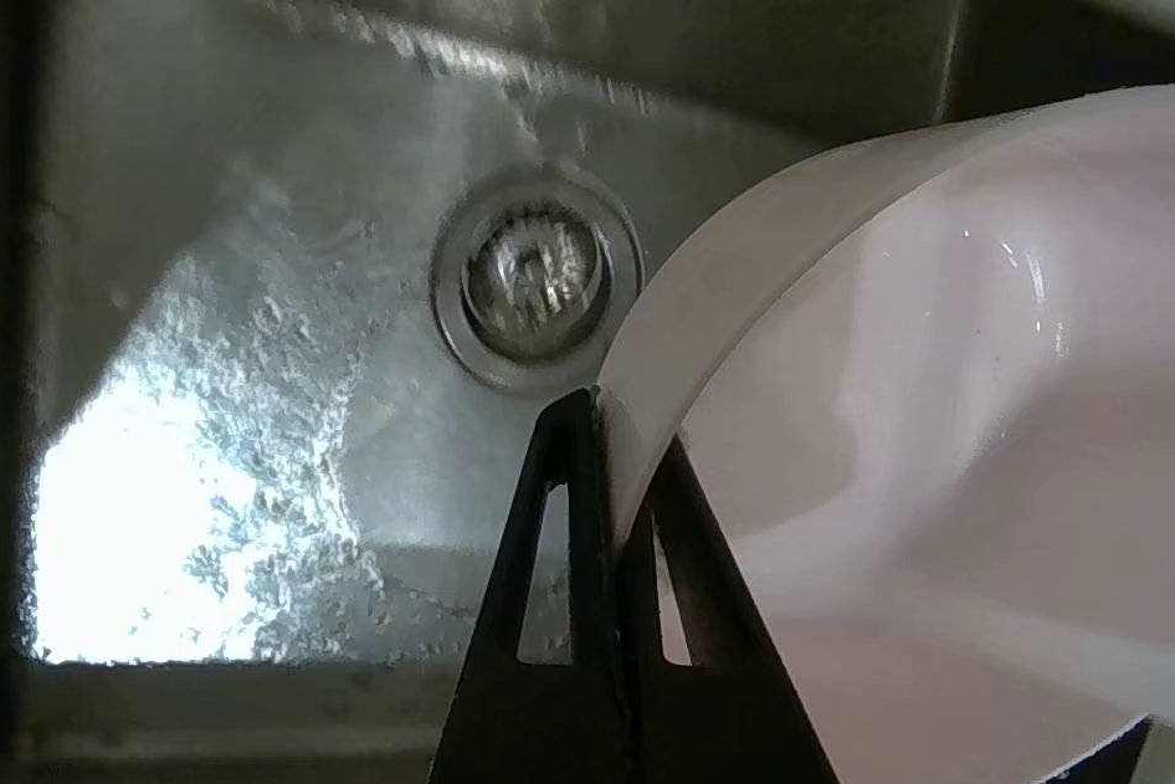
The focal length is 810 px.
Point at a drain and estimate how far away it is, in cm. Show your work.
Location: (539, 262)
Endpoints: (480, 381), (580, 181)
Apparent span = sqrt((580 - 480)^2 + (381 - 181)^2) = 224 px
Physical span: about 12.0 cm
Distance = focal length * physical span / apparent span = 810 * 12.0 / 224 = 43.4 cm
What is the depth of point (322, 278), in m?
0.404
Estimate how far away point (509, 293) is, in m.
0.439
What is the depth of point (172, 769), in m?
0.422
